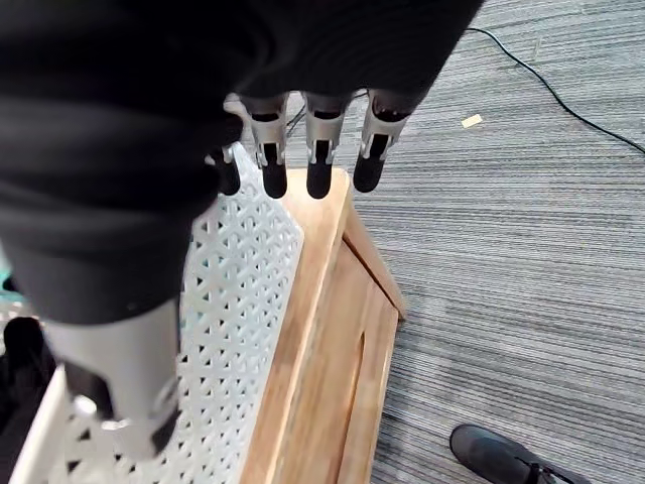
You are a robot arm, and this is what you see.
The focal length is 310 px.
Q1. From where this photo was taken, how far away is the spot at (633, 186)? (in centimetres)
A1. Around 53.1 centimetres.

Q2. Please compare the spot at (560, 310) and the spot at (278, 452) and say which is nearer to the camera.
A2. The spot at (278, 452).

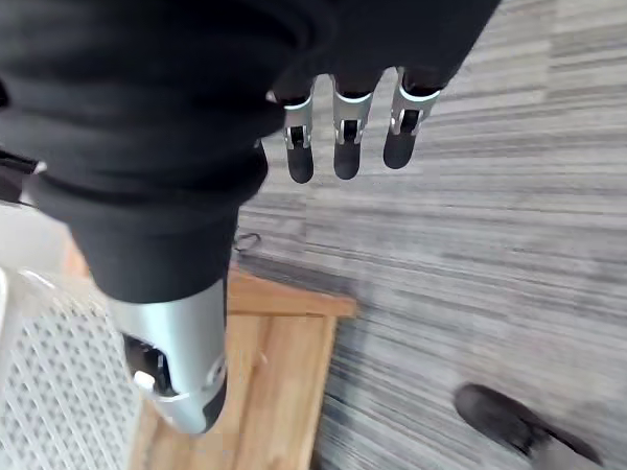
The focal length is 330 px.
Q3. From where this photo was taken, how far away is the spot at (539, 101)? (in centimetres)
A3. Around 60.4 centimetres.

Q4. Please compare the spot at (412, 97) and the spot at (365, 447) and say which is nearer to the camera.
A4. The spot at (412, 97).

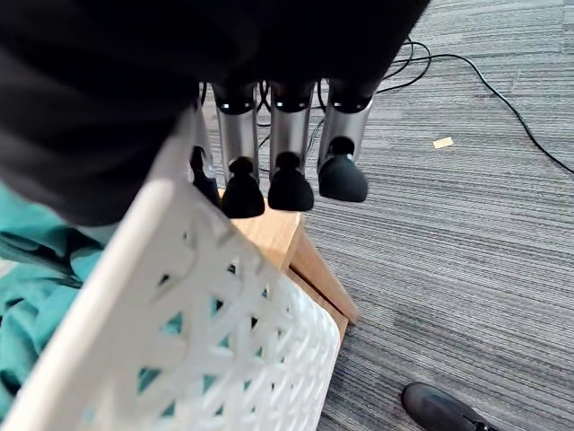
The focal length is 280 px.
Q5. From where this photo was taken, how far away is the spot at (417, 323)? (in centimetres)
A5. Around 51.9 centimetres.

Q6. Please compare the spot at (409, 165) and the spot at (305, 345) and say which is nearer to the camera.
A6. The spot at (305, 345).

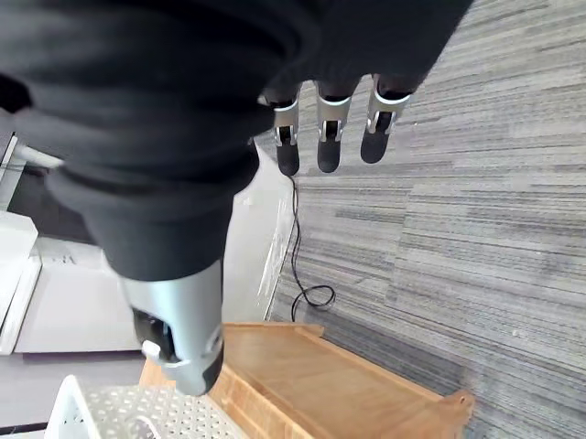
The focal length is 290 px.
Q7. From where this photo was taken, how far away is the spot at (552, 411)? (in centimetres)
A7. Around 46.4 centimetres.

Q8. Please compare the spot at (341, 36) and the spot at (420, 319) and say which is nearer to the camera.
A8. The spot at (341, 36).

